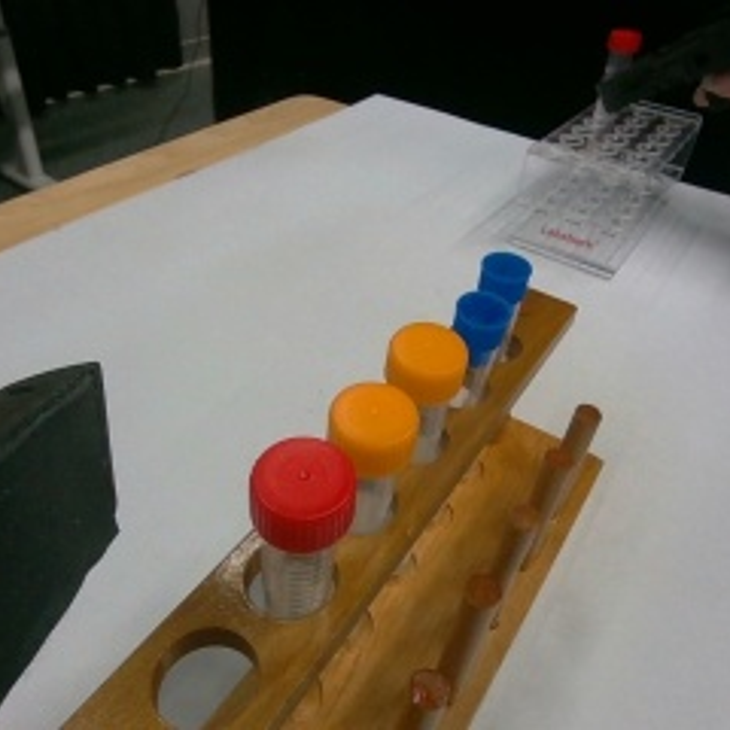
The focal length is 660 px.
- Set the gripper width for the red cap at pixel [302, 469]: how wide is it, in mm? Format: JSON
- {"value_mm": 20}
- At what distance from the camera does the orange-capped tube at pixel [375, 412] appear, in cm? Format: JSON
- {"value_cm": 15}
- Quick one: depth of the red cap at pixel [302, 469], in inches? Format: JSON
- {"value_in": 5}
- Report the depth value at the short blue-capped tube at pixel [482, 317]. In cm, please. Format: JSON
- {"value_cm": 20}
